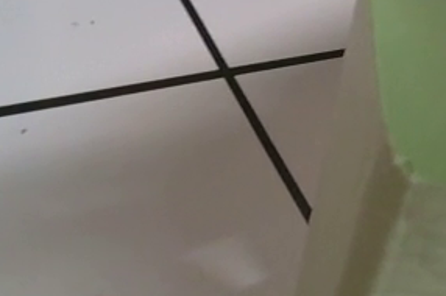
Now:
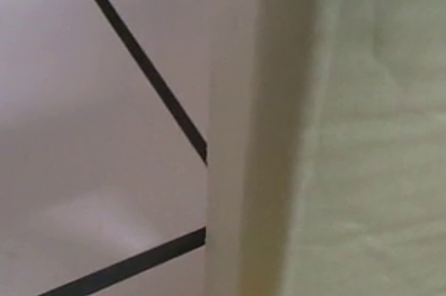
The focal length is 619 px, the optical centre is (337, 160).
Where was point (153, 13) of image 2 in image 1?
[299, 136]
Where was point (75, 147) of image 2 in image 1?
[236, 267]
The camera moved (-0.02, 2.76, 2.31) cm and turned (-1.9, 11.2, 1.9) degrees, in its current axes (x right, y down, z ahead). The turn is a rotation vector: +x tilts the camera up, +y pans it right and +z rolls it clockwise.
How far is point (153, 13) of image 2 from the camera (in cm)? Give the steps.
In image 1: (299, 136)
Lens distortion: small
Corrected for the turn = (299, 136) rotated by (1.9, -11.2, -1.9) degrees = (173, 118)
Disparity in y = 118 − 13 = 105 px
Pixels from centre = 118 − 160 = -42 px
Depth = (focal length × move down − pixels from centre × move ahead) / disparity = (619 × 2.76 − (-42) × 2.31) / 105 = (1708.44 − (-97.02)) / 105 = 1805.46 / 105 = 17.2 cm
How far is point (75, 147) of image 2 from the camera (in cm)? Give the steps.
In image 1: (236, 267)
Lens distortion: small
Corrected for the turn = (236, 267) rotated by (1.9, -11.2, -1.9) degrees = (110, 256)
Disparity in y = 256 − 147 = 109 px
Pixels from centre = 256 − 160 = 96 px
Depth = (focal length × move down − pixels from centre × move ahead) / disparity = (619 × 2.76 − 96 × 2.31) / 109 = (1708.44 − 221.76) / 109 = 1486.68 / 109 = 13.6 cm
